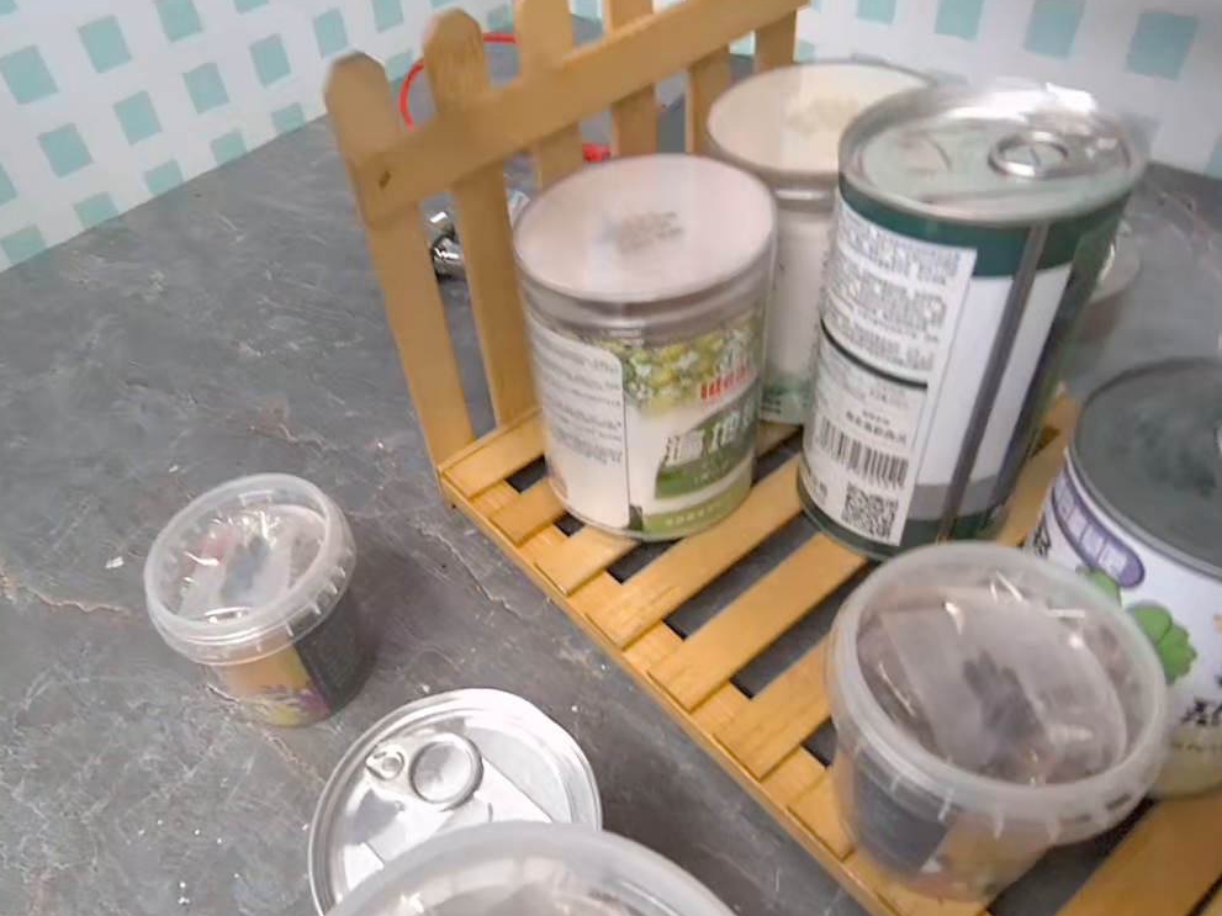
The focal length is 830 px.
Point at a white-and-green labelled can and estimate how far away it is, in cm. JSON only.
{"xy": [645, 243], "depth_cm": 26.0}
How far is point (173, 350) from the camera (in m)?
0.493
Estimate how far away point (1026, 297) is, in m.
0.218
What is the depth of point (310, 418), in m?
0.432
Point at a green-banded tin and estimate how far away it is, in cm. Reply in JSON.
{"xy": [982, 176], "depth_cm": 22.6}
